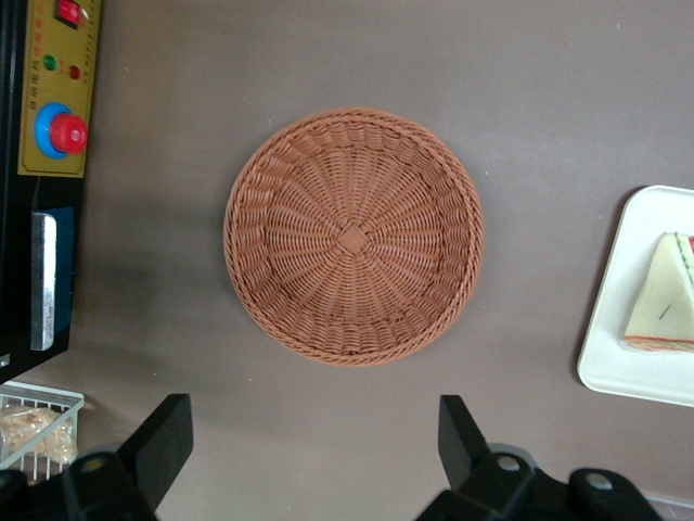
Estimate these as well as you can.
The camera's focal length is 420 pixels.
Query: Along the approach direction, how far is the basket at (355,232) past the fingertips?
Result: It's 14.4 in.
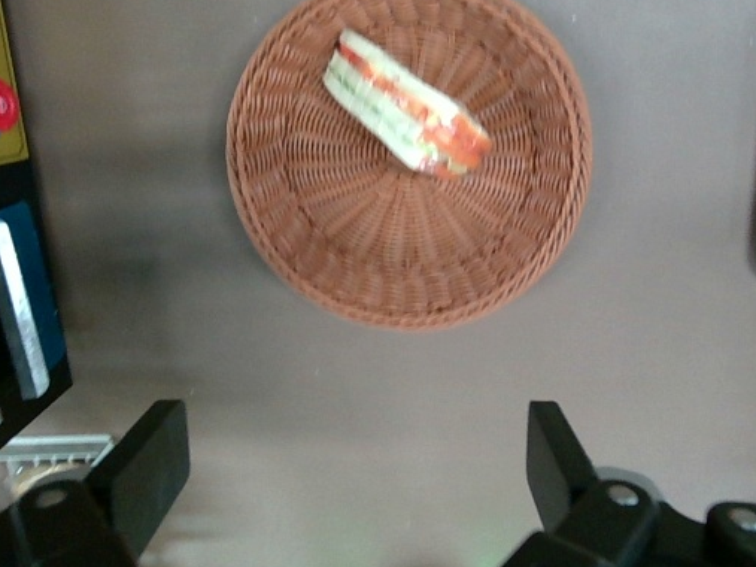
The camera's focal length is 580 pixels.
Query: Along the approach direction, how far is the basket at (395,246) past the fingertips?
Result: It's 14.6 in.
